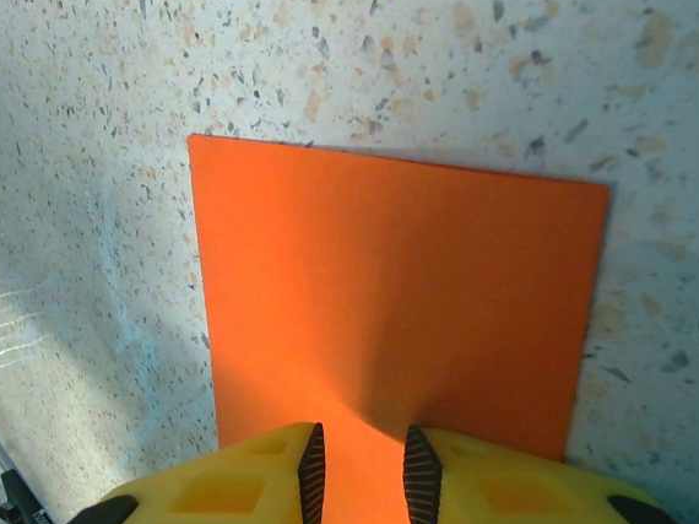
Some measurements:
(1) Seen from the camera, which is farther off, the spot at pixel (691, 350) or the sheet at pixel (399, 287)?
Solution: The sheet at pixel (399, 287)
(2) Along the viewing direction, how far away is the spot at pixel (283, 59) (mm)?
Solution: Around 90 millimetres
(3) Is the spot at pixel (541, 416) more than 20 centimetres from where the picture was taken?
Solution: No
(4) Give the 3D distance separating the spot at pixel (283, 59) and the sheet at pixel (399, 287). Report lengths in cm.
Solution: Around 4.7 centimetres
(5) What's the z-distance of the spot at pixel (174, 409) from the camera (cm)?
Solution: Around 16.5 centimetres
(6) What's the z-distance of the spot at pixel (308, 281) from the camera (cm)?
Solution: Around 10.1 centimetres
